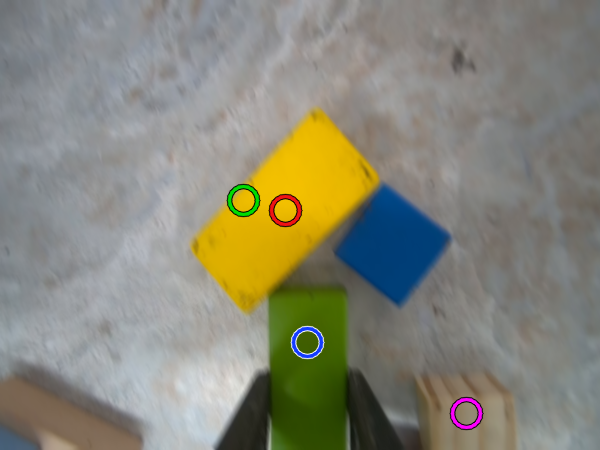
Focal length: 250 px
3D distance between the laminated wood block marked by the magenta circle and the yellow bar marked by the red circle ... 0.092 m
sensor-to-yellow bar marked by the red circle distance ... 0.079 m
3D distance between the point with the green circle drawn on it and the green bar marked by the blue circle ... 0.053 m
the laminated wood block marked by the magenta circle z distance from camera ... 0.083 m
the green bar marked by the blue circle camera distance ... 0.090 m
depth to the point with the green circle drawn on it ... 0.081 m
